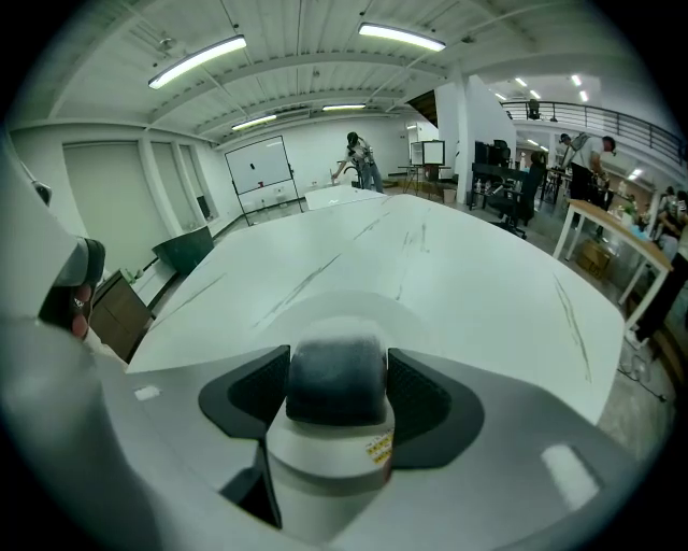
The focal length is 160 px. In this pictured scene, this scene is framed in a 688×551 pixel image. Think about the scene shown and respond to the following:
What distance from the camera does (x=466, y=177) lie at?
248.3cm

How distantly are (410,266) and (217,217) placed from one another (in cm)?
534.8

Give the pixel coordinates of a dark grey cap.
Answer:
(334, 379)

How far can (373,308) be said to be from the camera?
16.9 cm

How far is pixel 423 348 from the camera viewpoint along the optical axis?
12.2cm

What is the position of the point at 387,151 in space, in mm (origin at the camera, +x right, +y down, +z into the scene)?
(1559, -4082, 4719)

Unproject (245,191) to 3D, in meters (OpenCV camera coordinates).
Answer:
(-2.006, -1.660, 2.903)

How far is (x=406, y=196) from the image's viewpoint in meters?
0.553

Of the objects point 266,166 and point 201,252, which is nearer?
point 201,252

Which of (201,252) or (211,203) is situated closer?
(201,252)

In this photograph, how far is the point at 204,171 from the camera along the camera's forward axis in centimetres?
321.6

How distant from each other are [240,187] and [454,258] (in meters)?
3.866

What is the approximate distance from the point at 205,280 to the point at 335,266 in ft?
0.871

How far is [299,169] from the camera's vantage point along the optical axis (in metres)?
4.557

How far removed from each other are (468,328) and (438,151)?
345.2 cm

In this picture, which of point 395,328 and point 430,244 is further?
point 430,244

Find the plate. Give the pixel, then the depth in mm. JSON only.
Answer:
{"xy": [282, 321], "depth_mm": 171}

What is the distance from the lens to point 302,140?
4.130 meters

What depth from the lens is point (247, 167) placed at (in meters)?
2.660
